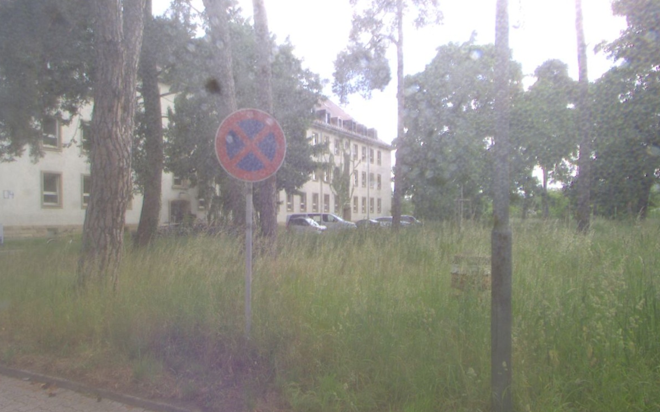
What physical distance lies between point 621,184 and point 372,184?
39.7m

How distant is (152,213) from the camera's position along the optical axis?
689 inches

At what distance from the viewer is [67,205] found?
3324cm

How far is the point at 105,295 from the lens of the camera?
564 centimetres

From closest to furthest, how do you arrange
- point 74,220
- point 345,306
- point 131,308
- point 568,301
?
point 568,301 → point 345,306 → point 131,308 → point 74,220

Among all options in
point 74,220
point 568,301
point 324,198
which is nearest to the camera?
point 568,301

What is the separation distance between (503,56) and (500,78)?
0.12 m

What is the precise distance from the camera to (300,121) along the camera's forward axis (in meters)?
28.2

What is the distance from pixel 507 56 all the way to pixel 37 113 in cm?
840

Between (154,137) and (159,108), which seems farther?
(159,108)

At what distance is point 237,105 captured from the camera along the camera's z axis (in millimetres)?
11015

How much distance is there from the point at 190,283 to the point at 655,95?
154 feet

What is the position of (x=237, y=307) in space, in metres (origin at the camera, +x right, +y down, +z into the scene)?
(-0.99, 1.04, 5.65)

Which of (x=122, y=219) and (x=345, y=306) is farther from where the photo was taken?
(x=122, y=219)

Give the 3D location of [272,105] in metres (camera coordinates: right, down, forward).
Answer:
(-1.40, -2.29, 12.88)

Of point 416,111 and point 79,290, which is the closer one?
point 79,290

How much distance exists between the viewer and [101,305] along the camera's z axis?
18.0 feet

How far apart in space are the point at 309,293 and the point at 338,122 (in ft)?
222

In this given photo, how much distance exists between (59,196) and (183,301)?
3210cm

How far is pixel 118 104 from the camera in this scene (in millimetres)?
6910

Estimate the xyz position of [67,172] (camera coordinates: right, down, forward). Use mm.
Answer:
(-16875, -2073, 33297)

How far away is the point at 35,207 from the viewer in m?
31.2

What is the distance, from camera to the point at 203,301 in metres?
5.00
